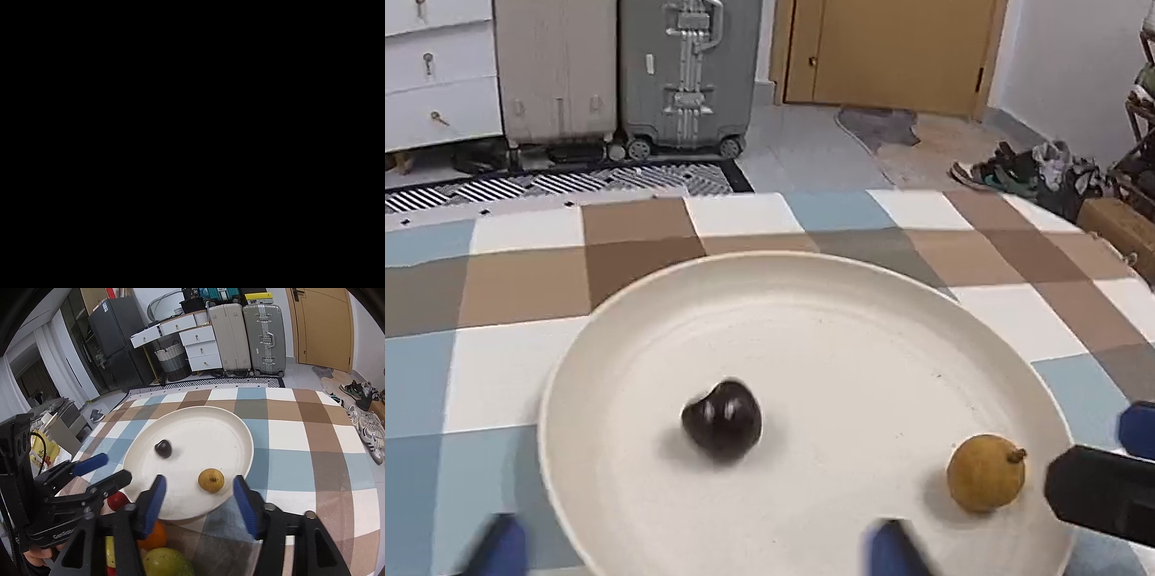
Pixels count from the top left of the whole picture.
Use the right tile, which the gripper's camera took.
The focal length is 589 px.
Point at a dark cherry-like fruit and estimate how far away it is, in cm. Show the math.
Location: (724, 417)
Endpoints: (694, 444), (756, 402)
Span in the image = sqrt((756 - 694)**2 + (444 - 402)**2) = 75 px
True span ~ 2.5 cm
Depth = focal length * true span / span in the image = 589 * 2.5 / 75 = 19.6 cm
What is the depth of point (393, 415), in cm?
21.9
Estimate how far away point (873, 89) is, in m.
1.944
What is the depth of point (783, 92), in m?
1.902
